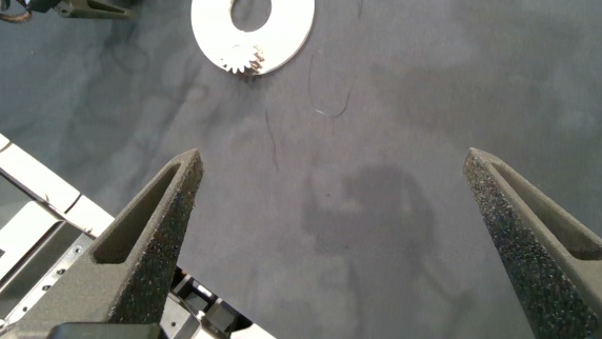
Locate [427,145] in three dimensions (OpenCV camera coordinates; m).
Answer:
(0.124, -0.023, 0.335)

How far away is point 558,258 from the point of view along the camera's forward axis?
0.254 ft

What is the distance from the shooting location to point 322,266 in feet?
1.179

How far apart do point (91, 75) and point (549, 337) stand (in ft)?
1.607

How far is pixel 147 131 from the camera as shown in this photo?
0.403 m

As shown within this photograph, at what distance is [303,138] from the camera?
363 mm

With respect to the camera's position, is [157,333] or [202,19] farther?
[202,19]

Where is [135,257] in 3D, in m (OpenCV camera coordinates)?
(-0.038, 0.020, 0.079)

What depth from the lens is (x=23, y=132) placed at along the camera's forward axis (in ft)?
1.449

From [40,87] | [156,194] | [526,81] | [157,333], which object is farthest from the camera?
[40,87]

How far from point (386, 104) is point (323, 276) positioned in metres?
0.189

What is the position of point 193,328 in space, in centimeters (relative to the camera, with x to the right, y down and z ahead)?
(-13.8, 20.3, 43.0)

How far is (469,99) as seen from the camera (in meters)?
0.326

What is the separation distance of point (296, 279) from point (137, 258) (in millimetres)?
306

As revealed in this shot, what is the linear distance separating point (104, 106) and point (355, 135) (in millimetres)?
304

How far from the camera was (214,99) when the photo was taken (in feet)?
1.260

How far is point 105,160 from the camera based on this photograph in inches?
16.35

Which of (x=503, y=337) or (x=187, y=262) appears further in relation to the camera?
(x=187, y=262)

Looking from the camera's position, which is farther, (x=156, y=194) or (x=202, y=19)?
(x=202, y=19)

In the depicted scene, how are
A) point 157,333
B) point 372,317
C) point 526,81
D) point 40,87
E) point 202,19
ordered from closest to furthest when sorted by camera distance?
point 157,333 → point 526,81 → point 372,317 → point 202,19 → point 40,87

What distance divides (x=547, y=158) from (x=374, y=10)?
0.217 metres

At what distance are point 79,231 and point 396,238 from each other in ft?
1.422

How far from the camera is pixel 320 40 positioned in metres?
0.357
